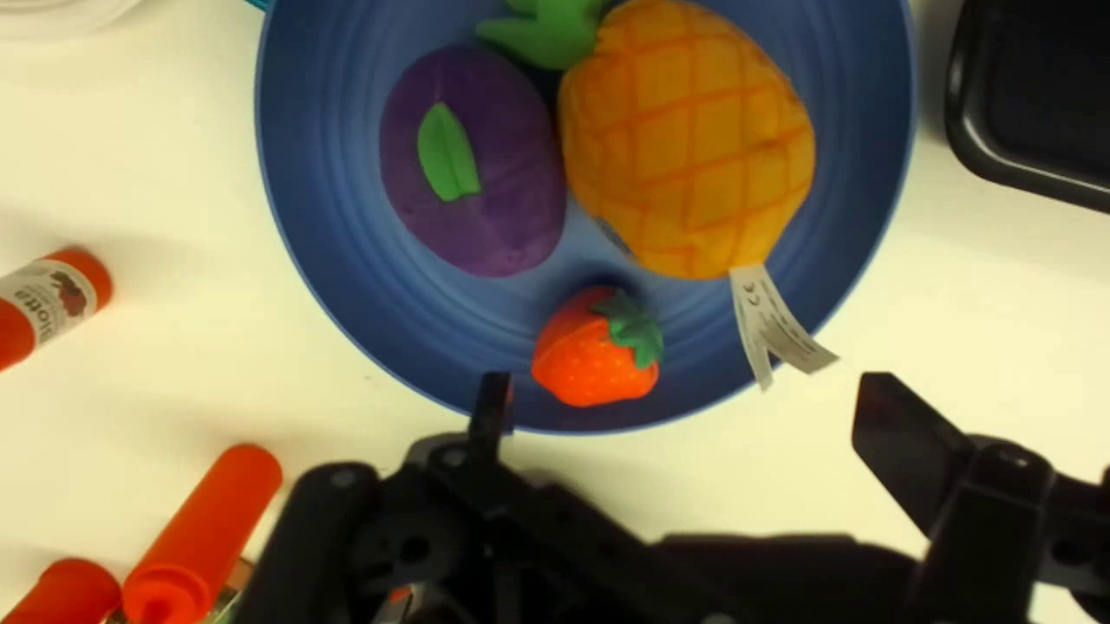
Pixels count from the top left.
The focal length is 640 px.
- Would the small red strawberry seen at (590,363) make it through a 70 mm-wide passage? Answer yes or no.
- Yes
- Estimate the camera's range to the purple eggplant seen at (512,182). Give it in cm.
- That's 21.8 cm.
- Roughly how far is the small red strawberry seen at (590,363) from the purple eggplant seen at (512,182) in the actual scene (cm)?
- About 8.3 cm apart.
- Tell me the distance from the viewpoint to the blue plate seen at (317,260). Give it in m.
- 0.272 m.
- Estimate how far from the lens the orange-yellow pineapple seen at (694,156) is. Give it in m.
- Its depth is about 0.196 m.
